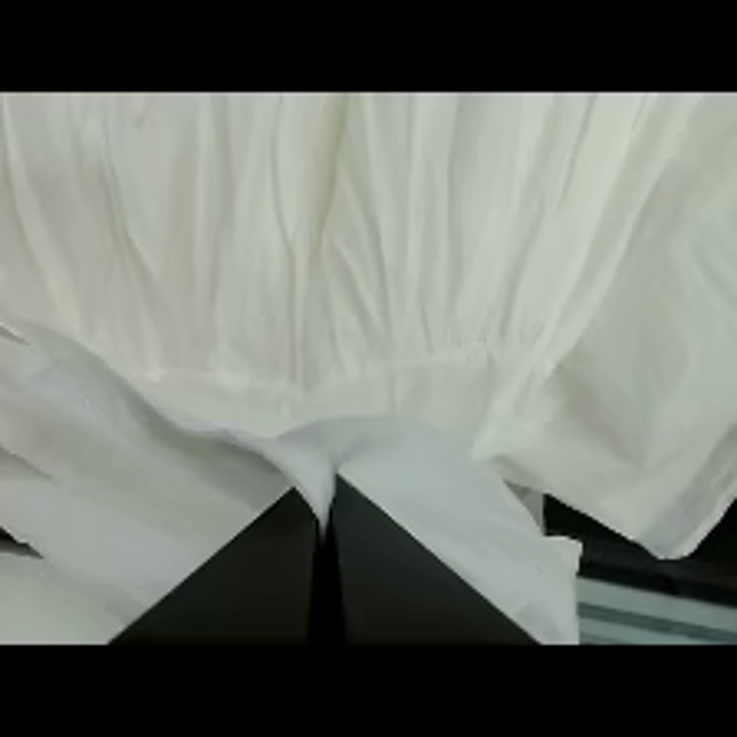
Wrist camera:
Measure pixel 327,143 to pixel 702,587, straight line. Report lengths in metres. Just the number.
0.33

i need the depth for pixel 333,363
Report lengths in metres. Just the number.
0.36

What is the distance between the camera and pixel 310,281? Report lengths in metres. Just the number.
0.35

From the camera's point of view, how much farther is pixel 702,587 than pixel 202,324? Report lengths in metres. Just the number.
0.09

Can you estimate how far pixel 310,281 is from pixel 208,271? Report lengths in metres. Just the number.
0.05

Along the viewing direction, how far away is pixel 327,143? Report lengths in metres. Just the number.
0.34

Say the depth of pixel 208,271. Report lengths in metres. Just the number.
0.36

